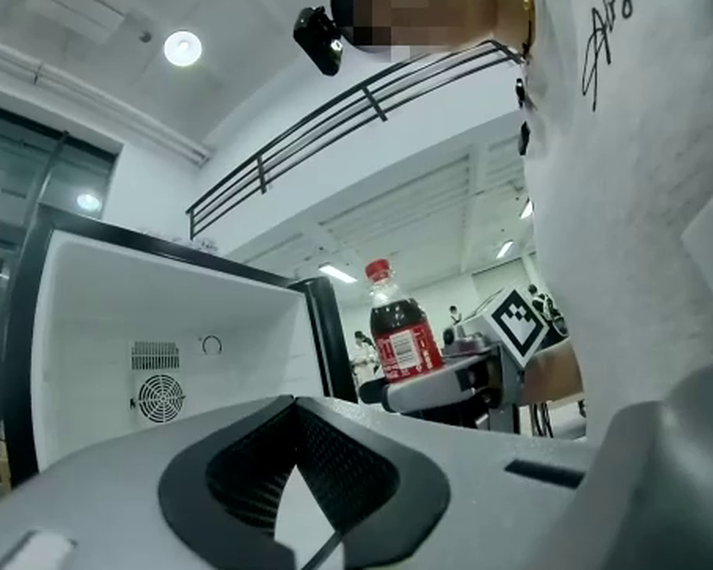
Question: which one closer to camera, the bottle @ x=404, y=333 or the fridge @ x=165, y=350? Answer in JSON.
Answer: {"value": "bottle"}

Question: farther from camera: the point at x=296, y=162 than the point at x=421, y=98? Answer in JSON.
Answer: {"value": true}

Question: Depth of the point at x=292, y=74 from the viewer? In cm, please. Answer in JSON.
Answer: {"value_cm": 283}

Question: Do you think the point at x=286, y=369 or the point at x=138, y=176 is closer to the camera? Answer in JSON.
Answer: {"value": "point at x=286, y=369"}

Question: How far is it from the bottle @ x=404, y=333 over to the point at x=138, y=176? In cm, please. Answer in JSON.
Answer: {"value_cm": 402}

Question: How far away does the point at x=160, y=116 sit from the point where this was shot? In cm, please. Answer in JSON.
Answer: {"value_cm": 242}

